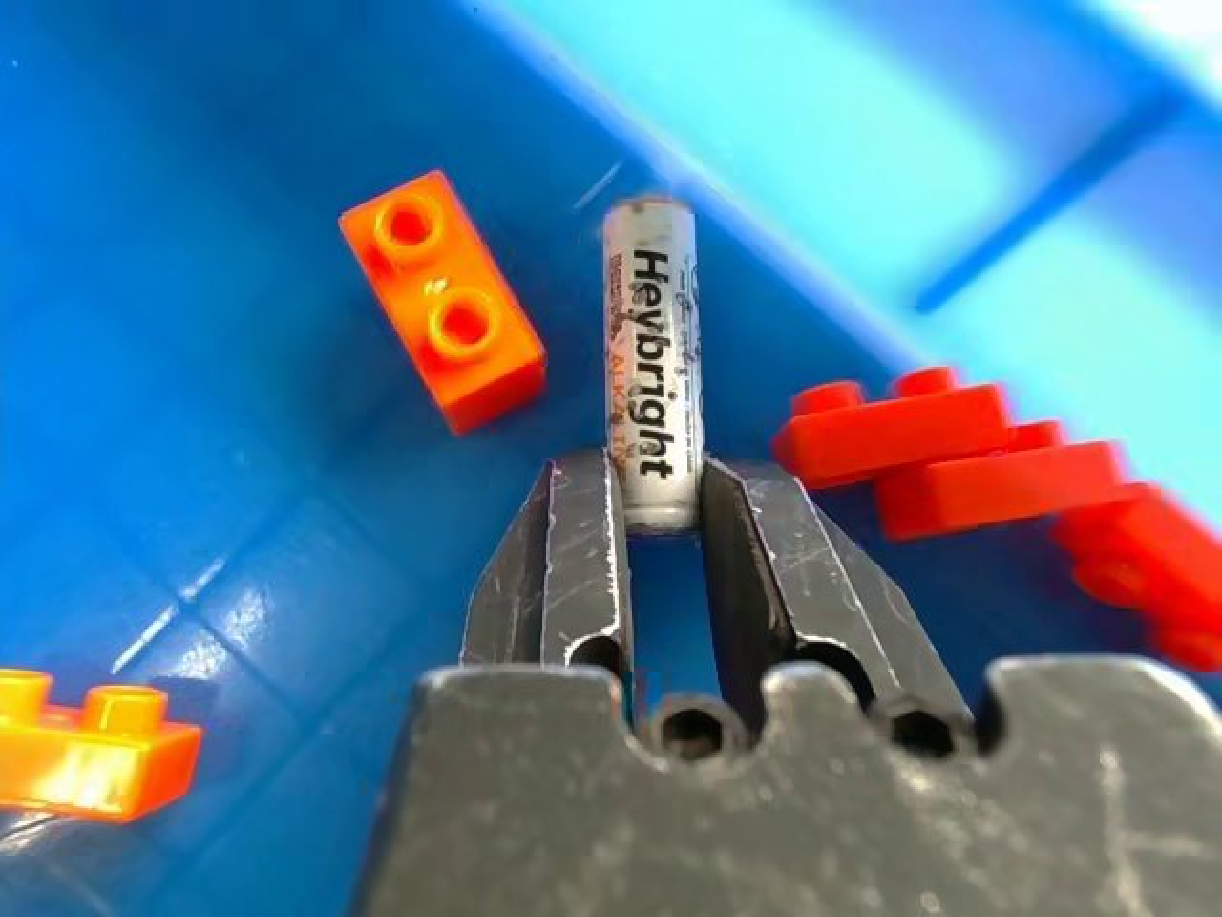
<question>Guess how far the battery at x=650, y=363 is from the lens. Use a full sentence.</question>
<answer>In this image, the depth of the battery at x=650, y=363 is roughly 10.2 cm.</answer>
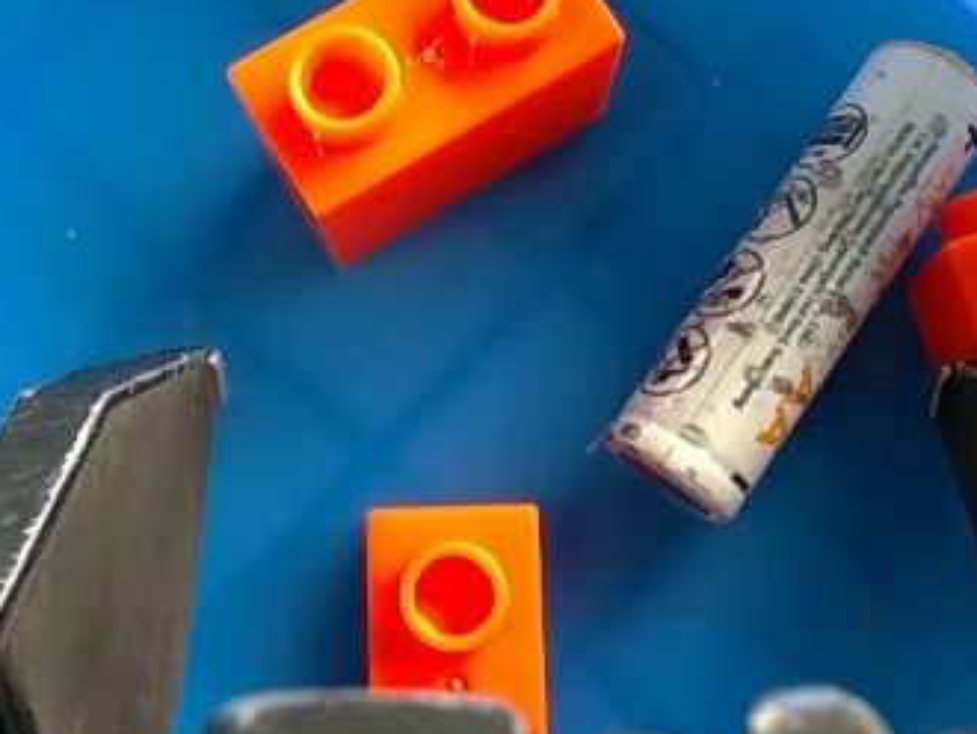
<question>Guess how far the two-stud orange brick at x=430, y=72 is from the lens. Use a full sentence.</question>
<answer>In this image, the depth of the two-stud orange brick at x=430, y=72 is roughly 9.9 cm.</answer>
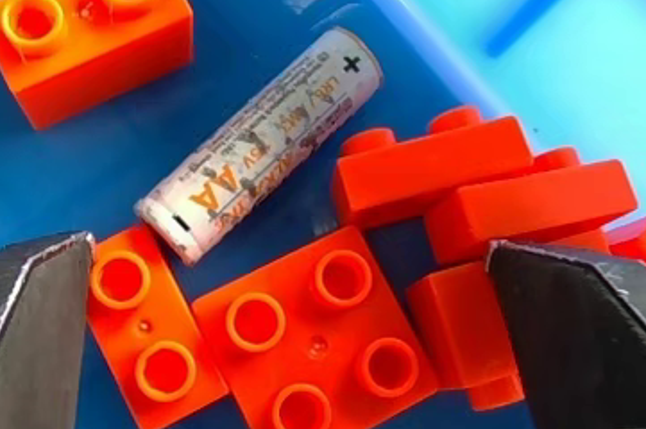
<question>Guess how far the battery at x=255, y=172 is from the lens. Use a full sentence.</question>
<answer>In this image, the depth of the battery at x=255, y=172 is roughly 11.3 cm.</answer>
